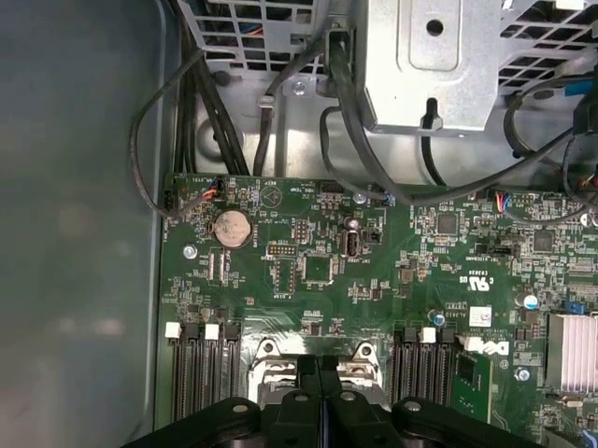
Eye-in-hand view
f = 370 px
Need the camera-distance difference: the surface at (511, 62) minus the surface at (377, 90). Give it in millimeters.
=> 60
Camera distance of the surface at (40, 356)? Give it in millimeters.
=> 106
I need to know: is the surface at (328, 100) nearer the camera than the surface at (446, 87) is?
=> No
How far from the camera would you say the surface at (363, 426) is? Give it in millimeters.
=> 94
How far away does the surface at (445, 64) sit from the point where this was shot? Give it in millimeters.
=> 130
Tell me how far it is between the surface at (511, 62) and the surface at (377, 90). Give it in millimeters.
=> 109
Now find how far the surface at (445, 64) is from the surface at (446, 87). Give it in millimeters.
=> 8
